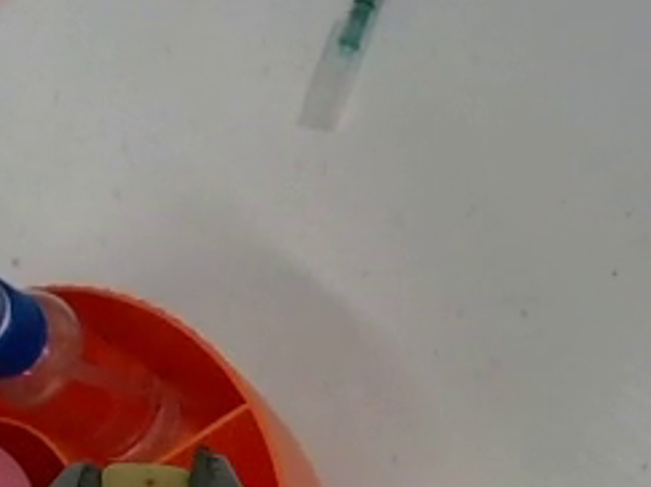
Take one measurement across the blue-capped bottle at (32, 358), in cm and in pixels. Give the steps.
Actual span ≈ 2.9 cm
Edge pixels: (1, 398), (72, 311)
Span in pixels = √((72 - 1)² + (398 - 311)²) = 112 px
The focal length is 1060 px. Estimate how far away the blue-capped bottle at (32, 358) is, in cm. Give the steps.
Depth = focal length · actual span / span in pixels = 1060 · 2.9 / 112 = 27.4 cm
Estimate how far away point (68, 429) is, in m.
0.279
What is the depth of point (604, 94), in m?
0.363
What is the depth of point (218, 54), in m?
0.421
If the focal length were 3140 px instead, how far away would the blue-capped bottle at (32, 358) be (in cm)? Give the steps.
Depth = focal length · actual span / span in pixels = 3140 · 2.9 / 112 = 81.3 cm
